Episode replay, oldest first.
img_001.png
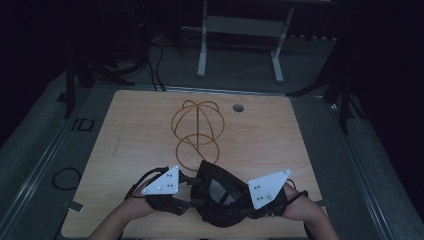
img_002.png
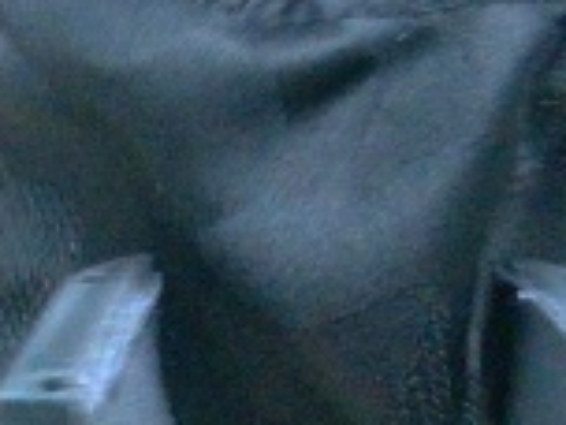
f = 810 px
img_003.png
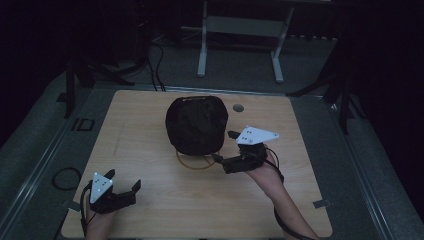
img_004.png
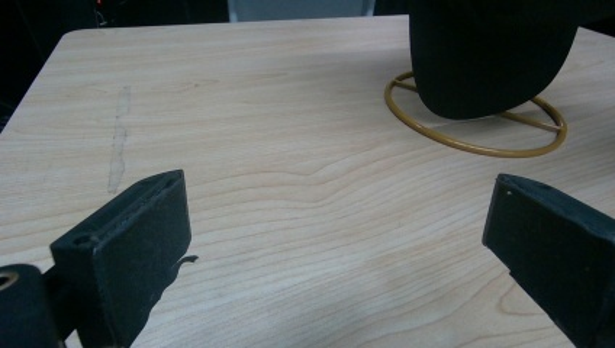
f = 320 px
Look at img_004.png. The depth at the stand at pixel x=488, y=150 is 24 centimetres.
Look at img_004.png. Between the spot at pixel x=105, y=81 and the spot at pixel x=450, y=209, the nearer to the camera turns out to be the spot at pixel x=450, y=209.
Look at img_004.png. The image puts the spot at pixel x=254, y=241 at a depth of 17 centimetres.
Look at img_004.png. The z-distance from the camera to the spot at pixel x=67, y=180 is 20 centimetres.
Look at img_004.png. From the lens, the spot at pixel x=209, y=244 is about 17 centimetres away.
